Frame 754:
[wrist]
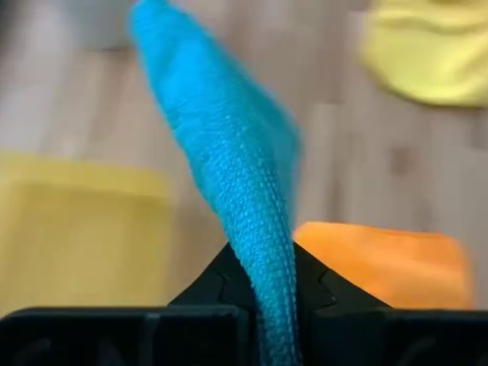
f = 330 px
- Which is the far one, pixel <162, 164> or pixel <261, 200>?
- Of pixel <162, 164> and pixel <261, 200>, the camera is farther from pixel <162, 164>.
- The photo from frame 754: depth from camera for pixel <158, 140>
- Measured from the camera, pixel <158, 140> is 35.2 cm away.
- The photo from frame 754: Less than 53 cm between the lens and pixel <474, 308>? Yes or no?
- yes
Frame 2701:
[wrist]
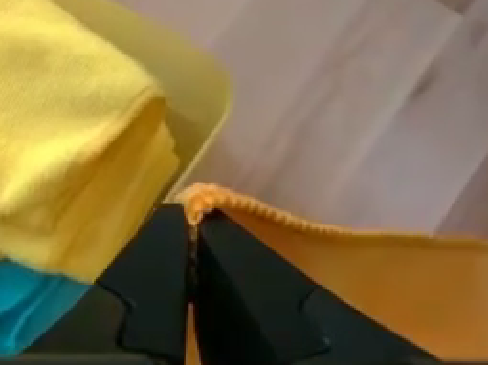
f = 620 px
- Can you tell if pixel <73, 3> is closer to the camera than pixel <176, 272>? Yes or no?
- no
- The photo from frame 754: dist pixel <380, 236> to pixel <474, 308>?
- The Euclidean distance from pixel <380, 236> to pixel <474, 308> measures 12.9 cm.
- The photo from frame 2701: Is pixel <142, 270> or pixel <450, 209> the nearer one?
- Looking at pixel <142, 270> and pixel <450, 209>, what sits nearer the lens is pixel <142, 270>.
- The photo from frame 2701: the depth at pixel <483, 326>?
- The camera depth at pixel <483, 326> is 29.1 cm.
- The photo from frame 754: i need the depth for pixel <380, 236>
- The range from the camera to pixel <380, 236> is 35.1 cm.
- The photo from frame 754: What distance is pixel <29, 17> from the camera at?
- The camera sees pixel <29, 17> at a depth of 36.4 cm.
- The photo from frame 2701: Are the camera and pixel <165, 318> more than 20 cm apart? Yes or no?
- no
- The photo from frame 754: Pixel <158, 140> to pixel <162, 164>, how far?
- As the crow flies, pixel <158, 140> to pixel <162, 164> is 2.7 cm.
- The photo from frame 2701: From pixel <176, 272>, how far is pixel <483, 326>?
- Measured point to point, pixel <176, 272> and pixel <483, 326> are 24.5 cm apart.
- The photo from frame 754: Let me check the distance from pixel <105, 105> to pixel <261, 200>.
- A straight line from pixel <105, 105> to pixel <261, 200> would be 31.8 cm long.
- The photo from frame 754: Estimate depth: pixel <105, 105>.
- The camera depth at pixel <105, 105> is 35.2 cm.
